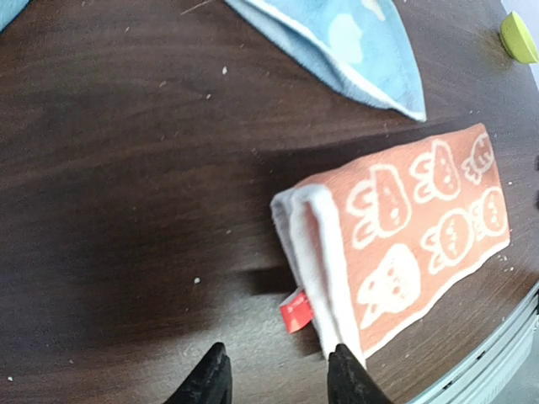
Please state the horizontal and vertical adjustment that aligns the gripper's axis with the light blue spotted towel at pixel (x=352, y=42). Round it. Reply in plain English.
The move is 6 centimeters to the right and 13 centimeters up.

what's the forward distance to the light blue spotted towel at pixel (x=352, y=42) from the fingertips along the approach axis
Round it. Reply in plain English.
Looks like 16 centimeters.

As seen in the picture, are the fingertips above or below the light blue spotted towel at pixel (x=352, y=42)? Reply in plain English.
The fingertips appear below the light blue spotted towel at pixel (x=352, y=42) in the picture.

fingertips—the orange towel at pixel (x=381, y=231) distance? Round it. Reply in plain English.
About 10 centimeters.

